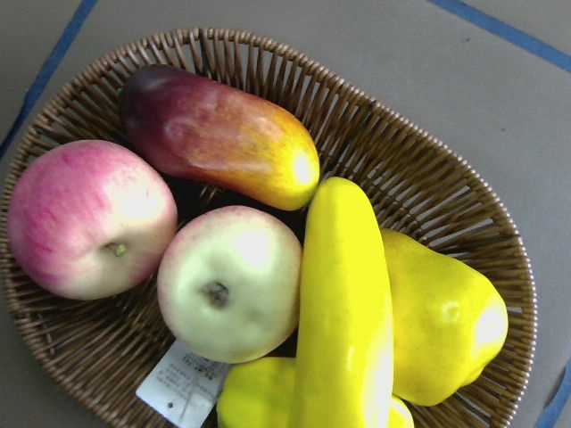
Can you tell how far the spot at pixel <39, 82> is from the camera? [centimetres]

28.8 centimetres

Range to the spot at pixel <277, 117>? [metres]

0.221 metres

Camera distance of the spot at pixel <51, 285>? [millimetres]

206 millimetres

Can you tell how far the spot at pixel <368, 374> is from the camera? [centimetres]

16.8 centimetres

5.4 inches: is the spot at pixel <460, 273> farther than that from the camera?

yes

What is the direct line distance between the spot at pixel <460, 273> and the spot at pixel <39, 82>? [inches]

11.7 inches

